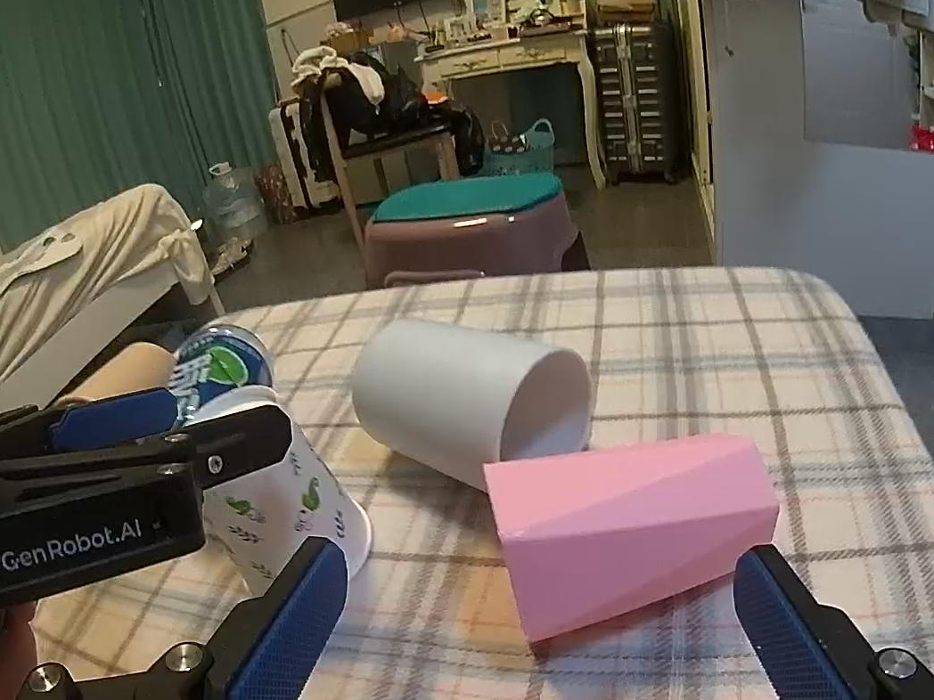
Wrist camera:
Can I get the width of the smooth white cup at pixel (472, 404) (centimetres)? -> The smooth white cup at pixel (472, 404): about 6.6 centimeters.
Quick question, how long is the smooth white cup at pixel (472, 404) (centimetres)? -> Roughly 11.7 centimeters.
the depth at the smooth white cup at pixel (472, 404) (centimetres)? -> Around 21.4 centimeters.
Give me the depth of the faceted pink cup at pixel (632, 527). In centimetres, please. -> I'd estimate 16.4 centimeters.
